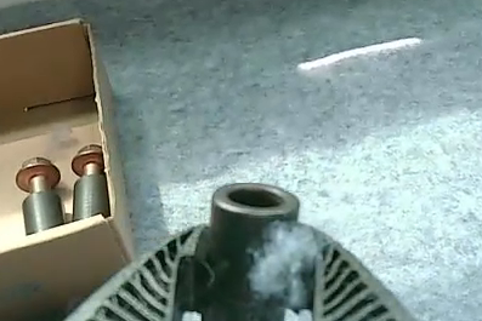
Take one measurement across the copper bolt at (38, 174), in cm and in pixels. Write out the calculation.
Actual size ≈ 1.7 cm
Edges: (38, 158), (38, 191)
Apparent size = 191 − 158 = 33 px
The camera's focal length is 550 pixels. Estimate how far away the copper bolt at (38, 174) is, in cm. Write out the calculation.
Distance from the camera = focal length × actual size / apparent size = 550 × 1.7 / 33 = 28.3 cm
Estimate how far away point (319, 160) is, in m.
0.289
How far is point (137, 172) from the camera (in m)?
0.293
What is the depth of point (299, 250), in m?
0.109
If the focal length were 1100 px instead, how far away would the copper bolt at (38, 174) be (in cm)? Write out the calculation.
Distance from the camera = focal length × actual size / apparent size = 1100 × 1.7 / 33 = 56.7 cm
